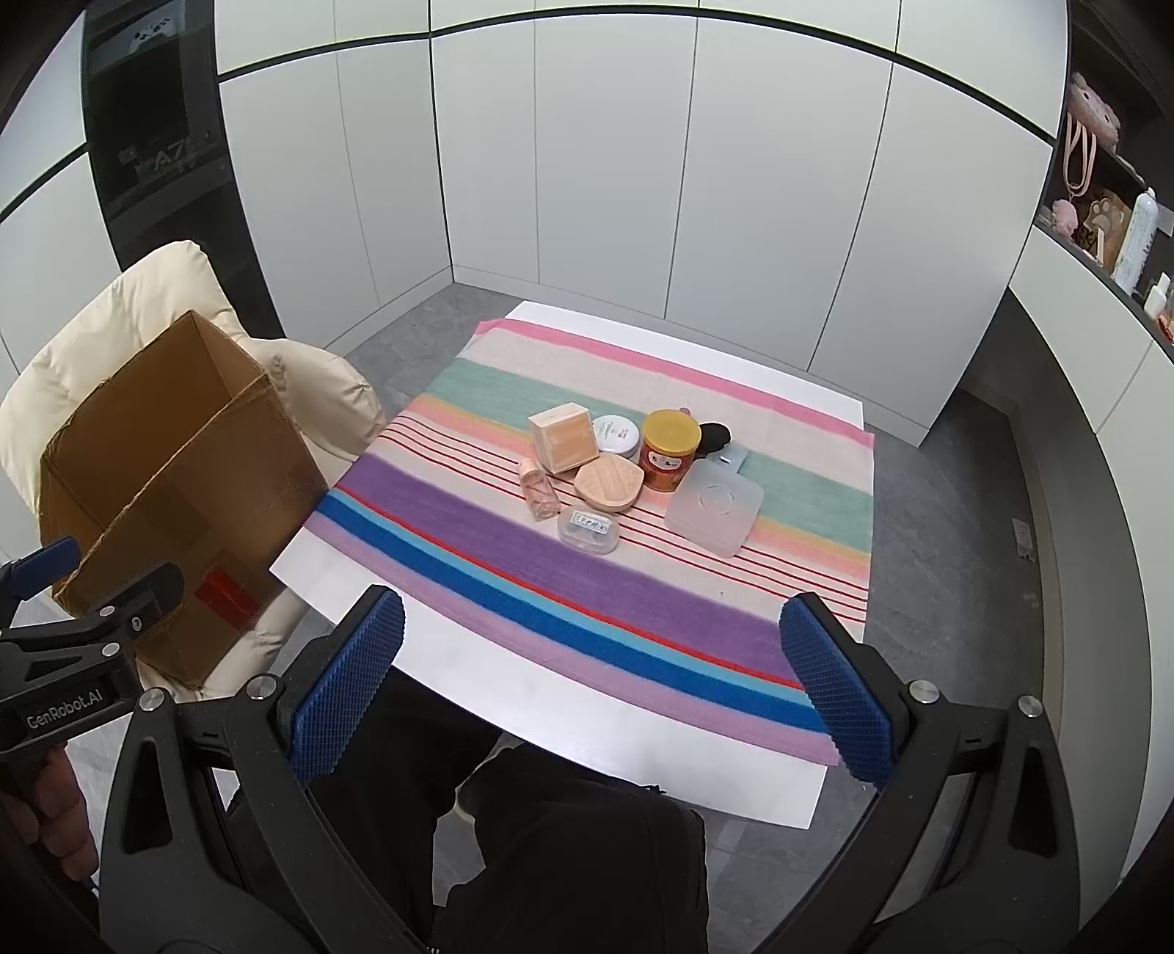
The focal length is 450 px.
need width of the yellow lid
Around 56 millimeters, I'd say.
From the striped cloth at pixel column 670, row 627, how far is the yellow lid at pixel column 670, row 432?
~180 millimeters
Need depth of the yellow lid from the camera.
423 millimeters, roughly.
